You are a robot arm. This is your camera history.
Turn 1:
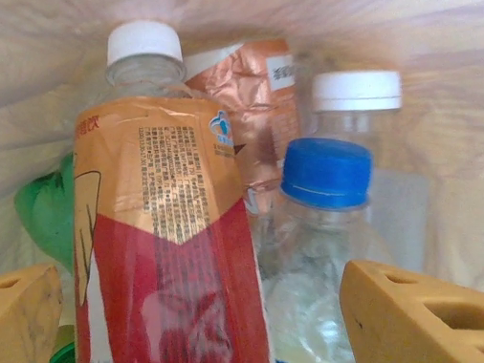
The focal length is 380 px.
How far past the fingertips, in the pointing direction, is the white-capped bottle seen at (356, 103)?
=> 83 millimetres
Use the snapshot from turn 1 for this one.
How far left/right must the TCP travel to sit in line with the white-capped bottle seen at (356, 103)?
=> 67 millimetres to the right
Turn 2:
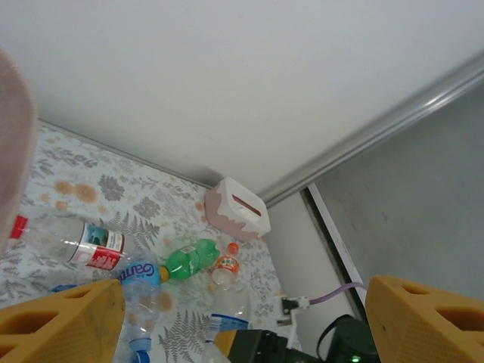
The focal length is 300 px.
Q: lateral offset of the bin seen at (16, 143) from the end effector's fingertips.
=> 151 millimetres to the left
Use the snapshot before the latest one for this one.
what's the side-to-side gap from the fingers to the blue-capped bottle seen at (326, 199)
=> 43 millimetres to the right
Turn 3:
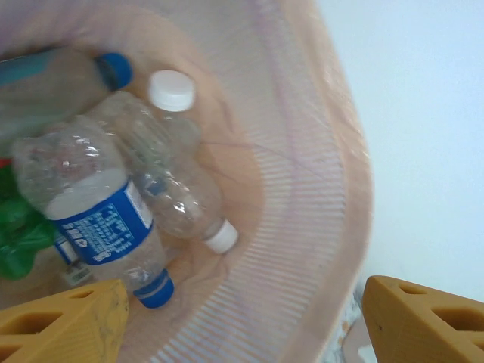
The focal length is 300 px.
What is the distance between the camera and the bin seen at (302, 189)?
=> 271 millimetres
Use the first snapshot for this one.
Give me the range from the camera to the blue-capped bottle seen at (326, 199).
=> 126 millimetres
